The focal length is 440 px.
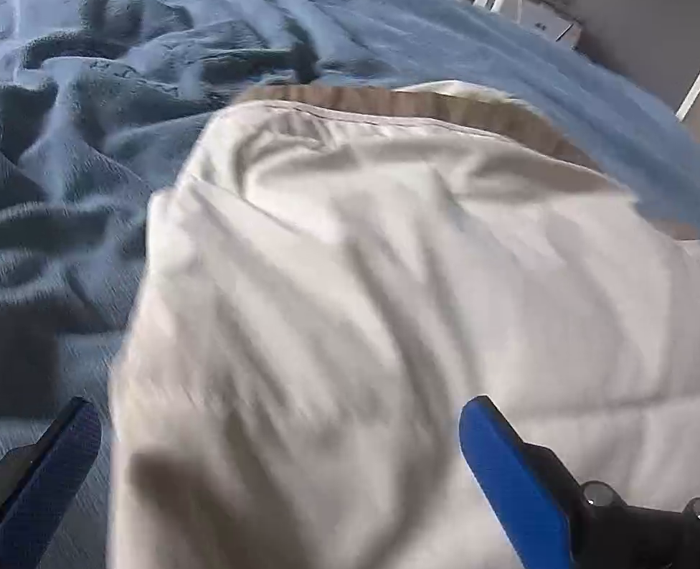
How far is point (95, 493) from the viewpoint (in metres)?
0.138

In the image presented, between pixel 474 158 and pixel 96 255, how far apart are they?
199mm

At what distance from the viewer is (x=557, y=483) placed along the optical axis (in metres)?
0.076

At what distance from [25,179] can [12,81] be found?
0.140 meters

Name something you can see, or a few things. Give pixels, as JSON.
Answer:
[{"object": "cream quilted garment", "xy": [397, 328]}]

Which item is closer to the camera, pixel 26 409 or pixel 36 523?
pixel 36 523

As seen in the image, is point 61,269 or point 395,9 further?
point 395,9

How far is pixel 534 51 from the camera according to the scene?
1.807ft

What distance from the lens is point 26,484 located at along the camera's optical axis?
6.3cm

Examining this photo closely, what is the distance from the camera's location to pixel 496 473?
94 mm

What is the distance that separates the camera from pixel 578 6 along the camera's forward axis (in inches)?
53.47

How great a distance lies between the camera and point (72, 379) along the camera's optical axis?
165 millimetres

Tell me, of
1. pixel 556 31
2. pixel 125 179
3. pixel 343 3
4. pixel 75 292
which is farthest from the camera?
pixel 556 31

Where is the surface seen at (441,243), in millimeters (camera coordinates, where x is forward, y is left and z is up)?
(163, -34, 15)

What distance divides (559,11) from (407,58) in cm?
129.3

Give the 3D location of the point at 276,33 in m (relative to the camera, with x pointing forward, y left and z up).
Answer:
(0.394, 0.067, 0.255)

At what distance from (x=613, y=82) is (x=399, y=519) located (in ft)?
2.581

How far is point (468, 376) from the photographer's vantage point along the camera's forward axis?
5.43 inches
